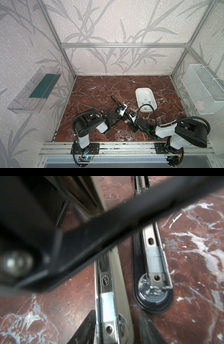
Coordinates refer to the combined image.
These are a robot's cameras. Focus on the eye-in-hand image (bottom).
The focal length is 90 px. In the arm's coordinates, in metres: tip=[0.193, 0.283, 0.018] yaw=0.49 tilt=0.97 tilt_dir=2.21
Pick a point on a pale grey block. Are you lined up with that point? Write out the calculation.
Pale grey block: pixel (154, 259)
Going straight down, the gripper lands at: (115, 314)
Error right in the image ≈ 0.042 m
Error up in the image ≈ 0.042 m
Image right, in the arm's axes = (cos(yaw), sin(yaw)) = (cos(0.49), sin(0.49)) = (0.882, 0.471)
Image up, in the arm's axes = (-sin(yaw), cos(yaw)) = (-0.471, 0.882)
Move = error right × image right + error up × image up = 0.042 × (0.882, 0.471) + 0.042 × (-0.471, 0.882) = (0.017, 0.057) m
Target = tip + move = (0.193, 0.283) + (0.017, 0.057) = (0.210, 0.340) m
Length of the move = √(0.017² + 0.057²) = 0.059 m
Lined up (within 0.02 m)? 0.059 ≥ 0.02, so no
